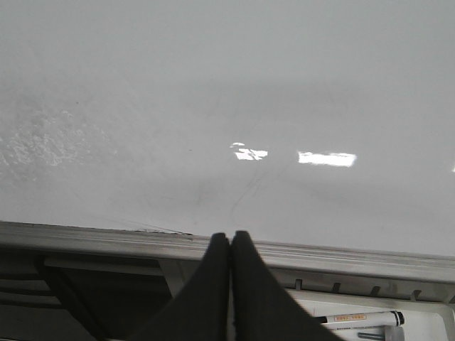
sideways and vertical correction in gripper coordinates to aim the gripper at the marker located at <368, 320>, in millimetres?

right by 148 millimetres and down by 214 millimetres

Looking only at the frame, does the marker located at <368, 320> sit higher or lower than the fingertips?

lower

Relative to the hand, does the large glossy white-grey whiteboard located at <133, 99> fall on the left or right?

left

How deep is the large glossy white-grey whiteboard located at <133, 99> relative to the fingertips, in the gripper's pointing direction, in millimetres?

178 millimetres

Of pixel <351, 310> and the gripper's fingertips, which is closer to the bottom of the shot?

pixel <351, 310>

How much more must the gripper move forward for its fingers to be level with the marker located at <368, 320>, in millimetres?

188 millimetres

